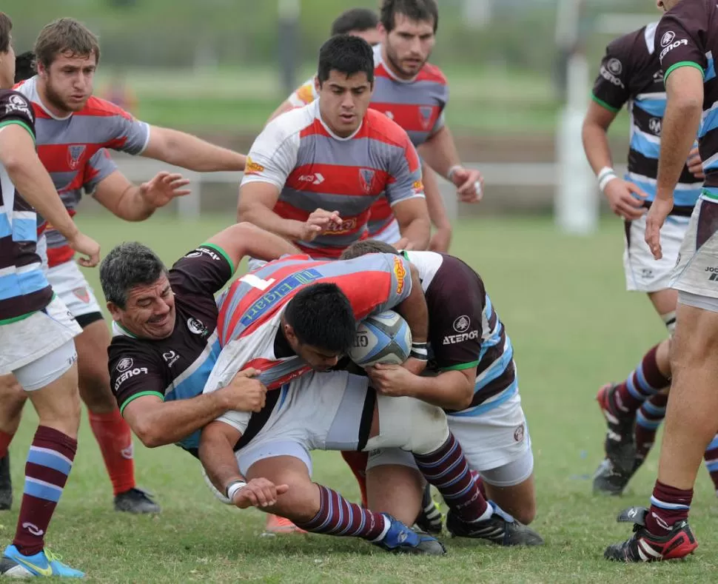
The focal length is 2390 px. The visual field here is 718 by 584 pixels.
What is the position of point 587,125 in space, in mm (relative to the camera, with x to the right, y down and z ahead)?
(1205, -879, 12617)

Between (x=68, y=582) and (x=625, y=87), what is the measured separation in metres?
5.12

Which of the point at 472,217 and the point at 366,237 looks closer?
the point at 366,237

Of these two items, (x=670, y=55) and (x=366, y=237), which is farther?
(x=366, y=237)

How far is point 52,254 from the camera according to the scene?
11.7 meters

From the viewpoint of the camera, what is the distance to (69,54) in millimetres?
10508

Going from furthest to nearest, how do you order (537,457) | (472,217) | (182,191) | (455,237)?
1. (472,217)
2. (455,237)
3. (537,457)
4. (182,191)

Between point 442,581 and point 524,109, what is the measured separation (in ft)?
220

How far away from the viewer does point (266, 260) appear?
423 inches

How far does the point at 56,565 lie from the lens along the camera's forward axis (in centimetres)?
848

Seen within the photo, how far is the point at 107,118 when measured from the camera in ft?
38.0

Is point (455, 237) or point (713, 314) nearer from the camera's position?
point (713, 314)

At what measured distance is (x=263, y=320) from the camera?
9.32 metres

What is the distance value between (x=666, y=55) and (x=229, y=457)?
86.8 inches

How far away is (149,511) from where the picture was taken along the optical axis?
11594 mm

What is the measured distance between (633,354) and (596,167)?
9163 millimetres

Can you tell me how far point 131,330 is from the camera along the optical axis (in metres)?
9.52

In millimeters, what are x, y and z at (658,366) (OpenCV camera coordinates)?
(1527, 377, 12195)

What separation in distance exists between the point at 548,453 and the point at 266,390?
5658 millimetres

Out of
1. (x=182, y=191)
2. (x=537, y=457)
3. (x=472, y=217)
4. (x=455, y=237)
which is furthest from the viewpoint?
(x=472, y=217)

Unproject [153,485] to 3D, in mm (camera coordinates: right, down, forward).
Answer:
(-1130, 1063, 13156)

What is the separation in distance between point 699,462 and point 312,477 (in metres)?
4.85

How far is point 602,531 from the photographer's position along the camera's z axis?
34.4 ft
